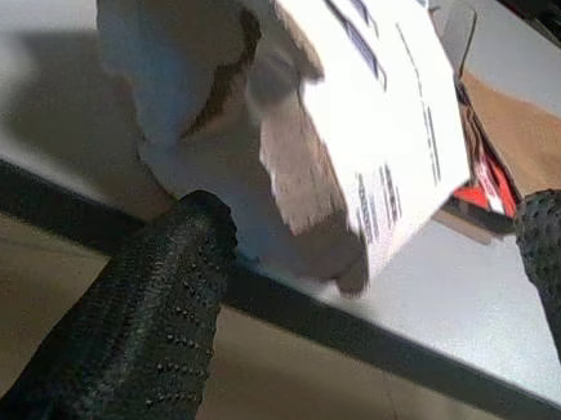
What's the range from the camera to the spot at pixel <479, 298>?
Roughly 6.3 inches
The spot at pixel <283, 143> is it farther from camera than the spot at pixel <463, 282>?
No
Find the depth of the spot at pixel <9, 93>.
Roughly 4.5 inches
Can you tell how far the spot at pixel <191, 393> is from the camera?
Roughly 3.2 inches
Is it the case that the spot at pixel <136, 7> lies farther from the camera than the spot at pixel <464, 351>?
No
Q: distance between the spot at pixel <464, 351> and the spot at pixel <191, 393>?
Roughly 3.5 inches
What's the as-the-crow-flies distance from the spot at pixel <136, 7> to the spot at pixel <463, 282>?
Roughly 4.8 inches
